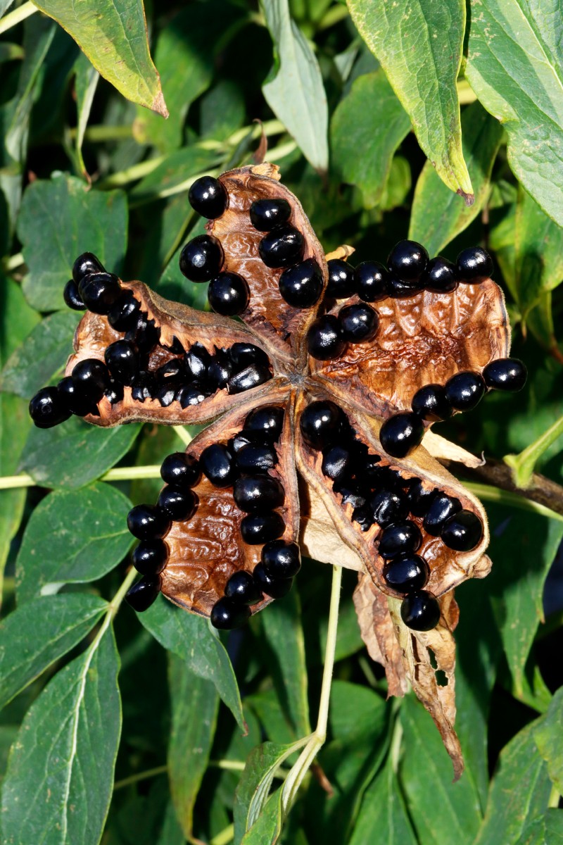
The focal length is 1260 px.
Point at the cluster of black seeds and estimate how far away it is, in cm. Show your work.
Location: (389, 510)
Endpoints: (312, 403), (438, 620)
Span in the image = sqrt((438 - 312)**2 + (620 - 403)**2) = 251 px
Physical span ~ 4.4 cm
Distance from the camera = focal length * physical span / span in the image = 1260 * 4.4 / 251 = 22.1 cm
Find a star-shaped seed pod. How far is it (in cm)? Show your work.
Location: (300, 421)
Endpoints: (191, 193), (461, 767)
Span in the image = sqrt((461 - 191)**2 + (767 - 193)**2) = 634 px
Physical span ~ 11.7 cm
Distance from the camera = focal length * physical span / span in the image = 1260 * 11.7 / 634 = 23.3 cm
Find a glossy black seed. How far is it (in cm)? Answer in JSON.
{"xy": [321, 423], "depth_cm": 22.3}
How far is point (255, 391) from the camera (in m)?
0.239
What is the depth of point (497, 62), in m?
0.226
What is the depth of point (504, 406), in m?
0.310
